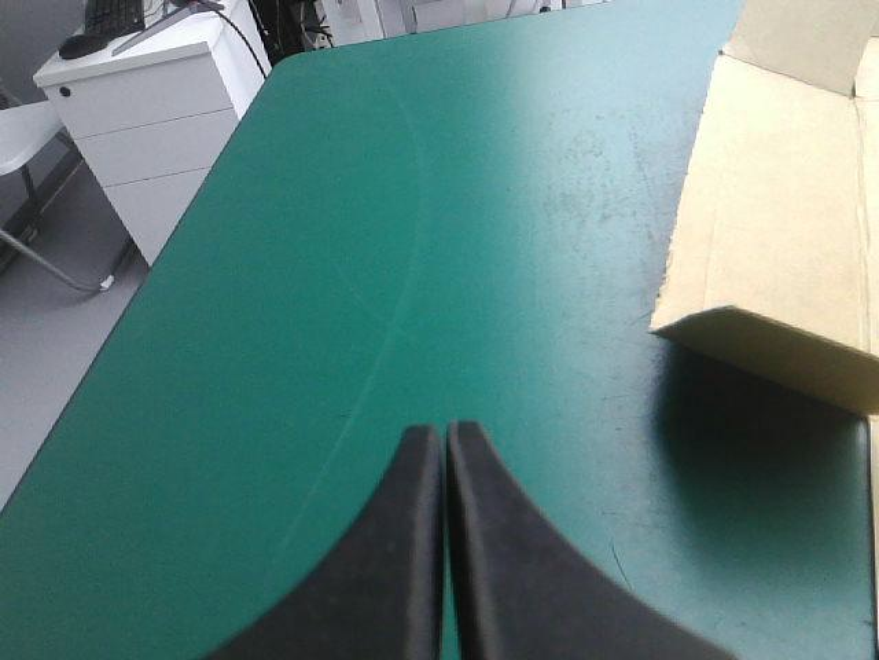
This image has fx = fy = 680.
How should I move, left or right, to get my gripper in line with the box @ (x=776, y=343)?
right
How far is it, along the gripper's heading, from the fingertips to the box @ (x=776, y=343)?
approximately 15.4 centimetres
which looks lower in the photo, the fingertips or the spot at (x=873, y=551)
the spot at (x=873, y=551)
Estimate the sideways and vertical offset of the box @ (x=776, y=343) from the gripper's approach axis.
14.0 centimetres to the right, then 4.6 centimetres down
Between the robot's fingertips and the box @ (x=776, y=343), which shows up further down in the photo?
the robot's fingertips
